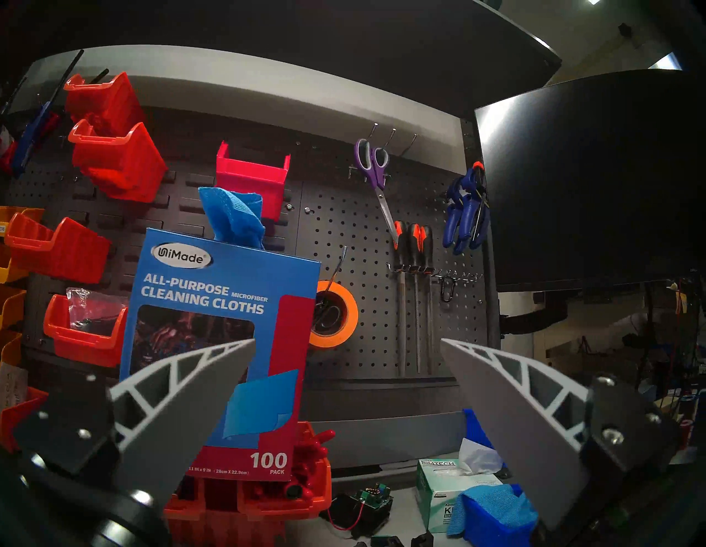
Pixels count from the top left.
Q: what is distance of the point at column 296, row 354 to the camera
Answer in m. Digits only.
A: 0.274
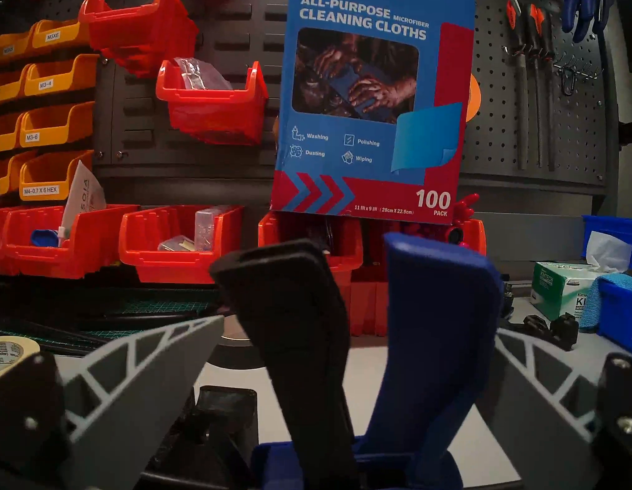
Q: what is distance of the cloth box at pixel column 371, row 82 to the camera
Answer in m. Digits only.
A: 0.258
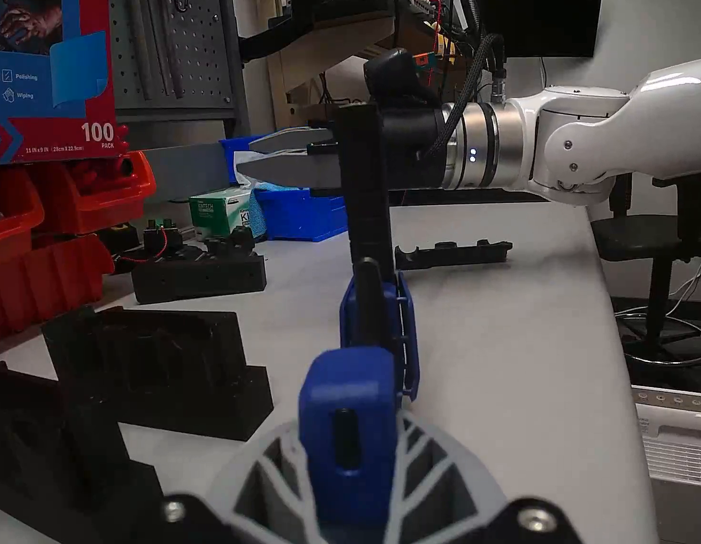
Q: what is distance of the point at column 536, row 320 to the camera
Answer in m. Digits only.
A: 0.336
